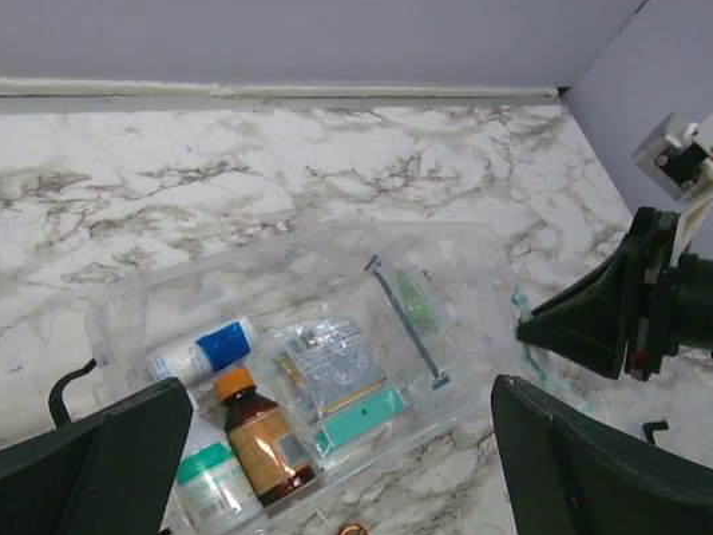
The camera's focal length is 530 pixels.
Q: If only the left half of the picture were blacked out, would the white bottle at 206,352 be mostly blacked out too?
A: yes
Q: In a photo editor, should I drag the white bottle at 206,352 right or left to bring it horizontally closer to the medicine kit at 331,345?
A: right
